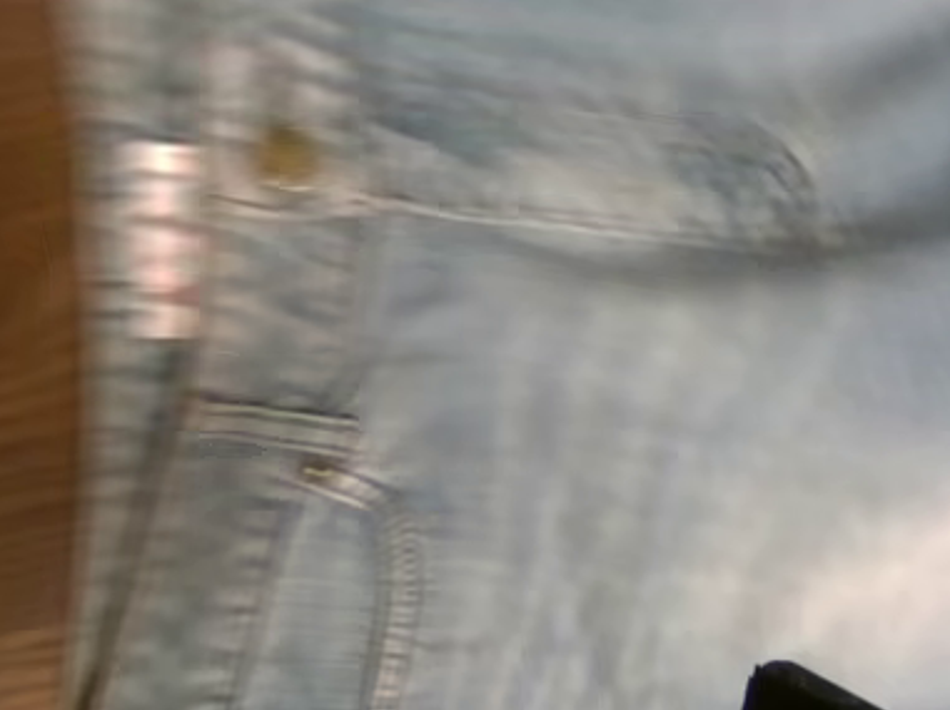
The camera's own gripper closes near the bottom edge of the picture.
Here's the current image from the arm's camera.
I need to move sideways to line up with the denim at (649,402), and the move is 3.8 in to the right.
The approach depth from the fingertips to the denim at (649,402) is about 6.7 in.
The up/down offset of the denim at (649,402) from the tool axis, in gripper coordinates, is 1.8 in down.
